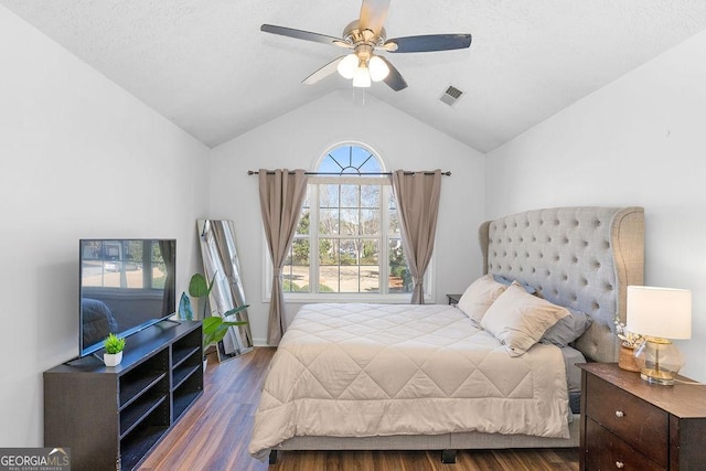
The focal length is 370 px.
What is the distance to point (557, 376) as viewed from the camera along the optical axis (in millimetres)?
2137

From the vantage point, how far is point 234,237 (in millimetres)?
4348

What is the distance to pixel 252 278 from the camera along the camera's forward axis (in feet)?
14.4

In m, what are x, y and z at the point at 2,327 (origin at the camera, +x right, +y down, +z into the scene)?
(-1.60, 0.42, 1.69)

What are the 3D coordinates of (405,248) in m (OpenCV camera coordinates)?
(0.62, 0.16, 4.37)

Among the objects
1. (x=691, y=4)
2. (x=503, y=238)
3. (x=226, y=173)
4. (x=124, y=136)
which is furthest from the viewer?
(x=226, y=173)

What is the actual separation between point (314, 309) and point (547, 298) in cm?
187

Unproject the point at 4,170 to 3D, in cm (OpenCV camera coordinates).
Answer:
(-159, -30, 169)

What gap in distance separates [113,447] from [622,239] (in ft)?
9.78

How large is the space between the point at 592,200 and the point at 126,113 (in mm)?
3370

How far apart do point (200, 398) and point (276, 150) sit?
2.75 meters

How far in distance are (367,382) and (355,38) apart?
6.19ft

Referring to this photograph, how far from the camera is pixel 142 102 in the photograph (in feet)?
9.52

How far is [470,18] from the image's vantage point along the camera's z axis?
91.3 inches

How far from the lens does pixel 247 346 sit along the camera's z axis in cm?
422

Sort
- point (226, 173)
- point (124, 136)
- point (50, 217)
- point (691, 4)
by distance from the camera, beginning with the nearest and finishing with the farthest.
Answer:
point (691, 4), point (50, 217), point (124, 136), point (226, 173)

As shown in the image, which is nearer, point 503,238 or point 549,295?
point 549,295

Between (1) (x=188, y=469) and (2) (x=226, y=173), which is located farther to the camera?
(2) (x=226, y=173)

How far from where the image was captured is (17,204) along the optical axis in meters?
1.76

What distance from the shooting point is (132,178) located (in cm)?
281

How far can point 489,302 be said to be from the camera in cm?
289

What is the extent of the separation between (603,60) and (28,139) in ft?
10.5

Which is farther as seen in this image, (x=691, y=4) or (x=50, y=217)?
(x=50, y=217)
